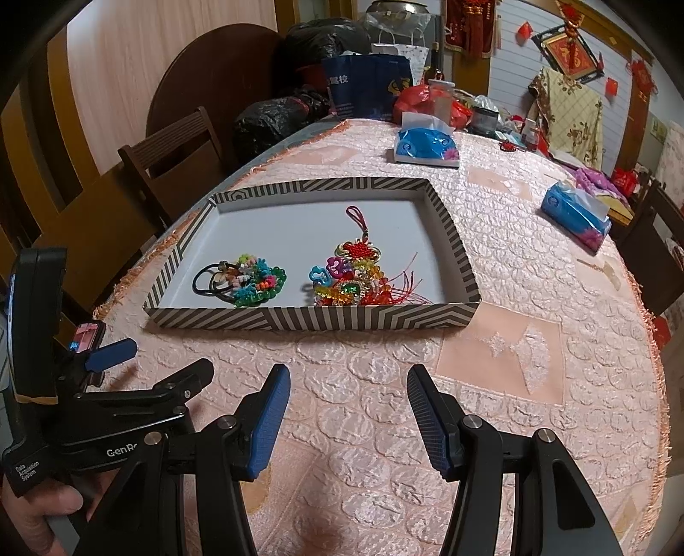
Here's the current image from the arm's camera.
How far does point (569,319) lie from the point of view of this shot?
21.7 cm
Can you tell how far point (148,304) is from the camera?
22.8 cm
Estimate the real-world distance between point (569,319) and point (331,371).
26.8 cm
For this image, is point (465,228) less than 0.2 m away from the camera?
No
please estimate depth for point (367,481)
15.3 cm
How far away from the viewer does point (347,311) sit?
20.5 cm
